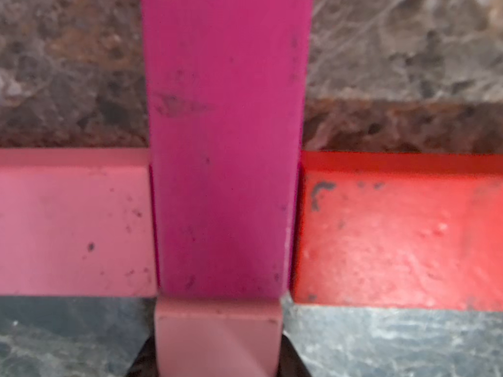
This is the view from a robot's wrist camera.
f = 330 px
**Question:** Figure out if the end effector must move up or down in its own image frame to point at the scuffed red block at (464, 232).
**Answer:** Judging by the wrist camera, the tool tip reaches alignment with the scuffed red block at (464, 232) by moving up.

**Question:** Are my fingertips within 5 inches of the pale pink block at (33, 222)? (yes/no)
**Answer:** Yes

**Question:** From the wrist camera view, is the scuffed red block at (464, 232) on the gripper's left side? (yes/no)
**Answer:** No

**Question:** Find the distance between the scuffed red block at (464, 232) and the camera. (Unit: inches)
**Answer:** From the lens, the scuffed red block at (464, 232) is about 2.6 inches away.

